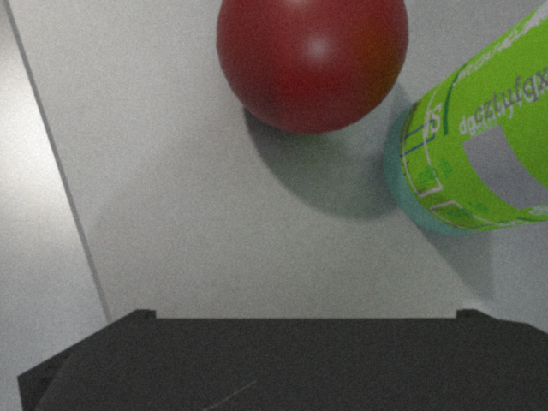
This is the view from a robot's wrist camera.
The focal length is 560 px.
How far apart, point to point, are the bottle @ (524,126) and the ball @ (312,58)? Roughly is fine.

53 millimetres

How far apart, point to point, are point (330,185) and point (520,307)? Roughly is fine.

80 millimetres

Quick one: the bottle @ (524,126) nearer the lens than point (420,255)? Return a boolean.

true

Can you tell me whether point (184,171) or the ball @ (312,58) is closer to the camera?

the ball @ (312,58)

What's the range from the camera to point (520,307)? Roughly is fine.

199 millimetres

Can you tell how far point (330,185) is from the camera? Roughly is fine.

193 millimetres

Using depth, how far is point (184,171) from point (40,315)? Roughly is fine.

986 millimetres

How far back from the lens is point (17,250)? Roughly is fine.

1065 millimetres

